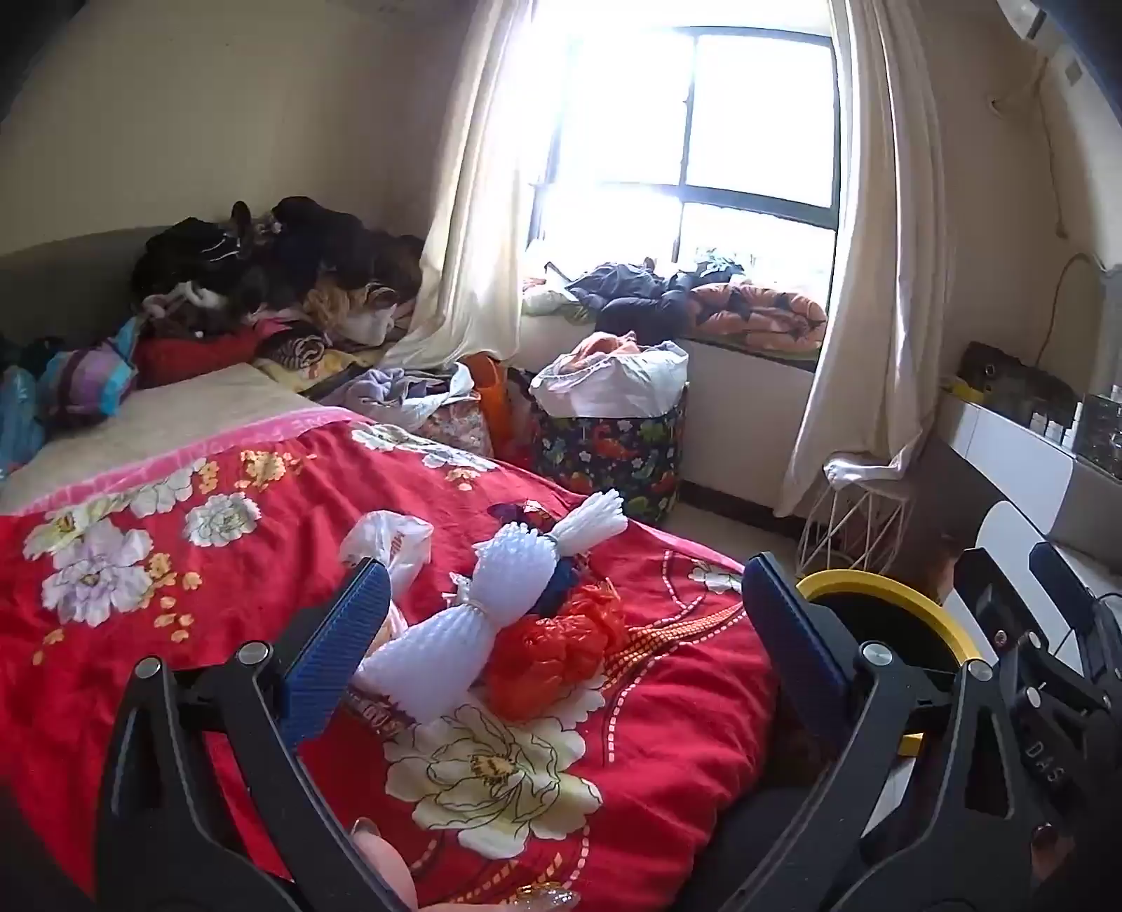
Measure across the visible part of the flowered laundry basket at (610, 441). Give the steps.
Actual size ≈ 50.7 cm
Edges: (531, 456), (681, 455)
Size in pixels = √((681 − 531)² + (456 − 455)²) = 150 px
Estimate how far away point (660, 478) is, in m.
1.370
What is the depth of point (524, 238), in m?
1.755
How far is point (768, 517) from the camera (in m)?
1.520
